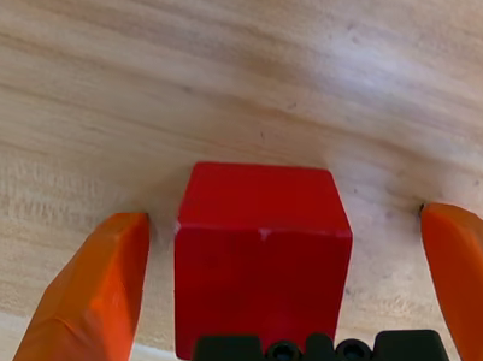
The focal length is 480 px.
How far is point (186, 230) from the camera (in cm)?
10.4
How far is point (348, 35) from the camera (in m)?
0.125
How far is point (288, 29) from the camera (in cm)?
12.5
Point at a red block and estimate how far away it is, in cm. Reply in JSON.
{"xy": [264, 232], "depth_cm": 10.4}
